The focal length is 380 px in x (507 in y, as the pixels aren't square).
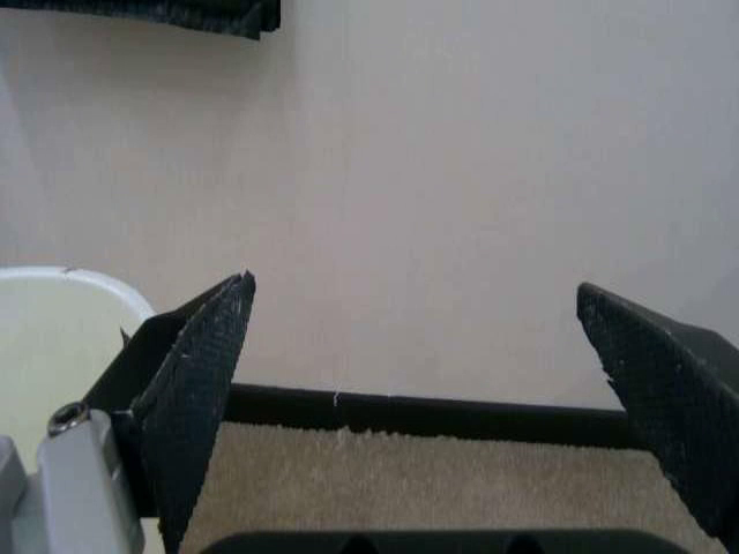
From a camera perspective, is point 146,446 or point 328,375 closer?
point 146,446

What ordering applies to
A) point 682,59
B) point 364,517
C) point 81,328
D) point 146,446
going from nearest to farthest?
point 146,446, point 81,328, point 682,59, point 364,517

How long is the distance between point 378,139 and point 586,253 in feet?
0.902

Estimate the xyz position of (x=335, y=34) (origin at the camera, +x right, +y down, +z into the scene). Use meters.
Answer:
(-0.033, -0.187, 0.377)

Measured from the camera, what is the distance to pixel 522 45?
0.378 metres

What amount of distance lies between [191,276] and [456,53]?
375 millimetres

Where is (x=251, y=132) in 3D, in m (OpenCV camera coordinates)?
(-0.130, -0.124, 0.416)

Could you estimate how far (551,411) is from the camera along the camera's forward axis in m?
0.541

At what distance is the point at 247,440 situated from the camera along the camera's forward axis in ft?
1.796

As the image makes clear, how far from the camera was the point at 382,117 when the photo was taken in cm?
40.5

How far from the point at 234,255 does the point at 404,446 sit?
0.311 meters

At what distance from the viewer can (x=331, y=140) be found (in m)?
0.416

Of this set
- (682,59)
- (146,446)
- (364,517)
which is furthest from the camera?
(364,517)

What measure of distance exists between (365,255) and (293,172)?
0.113 meters

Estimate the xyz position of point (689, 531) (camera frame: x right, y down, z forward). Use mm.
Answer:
(416, 244, 482)

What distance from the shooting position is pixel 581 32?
1.221 feet

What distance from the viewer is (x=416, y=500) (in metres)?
0.496

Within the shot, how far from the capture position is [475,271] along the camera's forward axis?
47.0 centimetres

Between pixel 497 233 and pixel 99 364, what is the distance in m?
0.415

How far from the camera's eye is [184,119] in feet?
1.351

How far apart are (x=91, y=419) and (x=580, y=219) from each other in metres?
0.488

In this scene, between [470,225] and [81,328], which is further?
[470,225]
